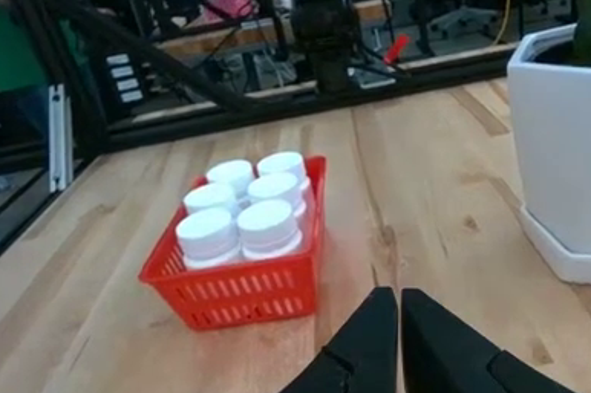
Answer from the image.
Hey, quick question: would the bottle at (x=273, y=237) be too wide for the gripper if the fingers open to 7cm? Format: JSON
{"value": false}

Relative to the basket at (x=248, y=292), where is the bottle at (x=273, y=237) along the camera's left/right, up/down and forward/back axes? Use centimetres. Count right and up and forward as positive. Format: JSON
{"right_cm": 1.8, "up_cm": 3.5, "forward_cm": -1.1}

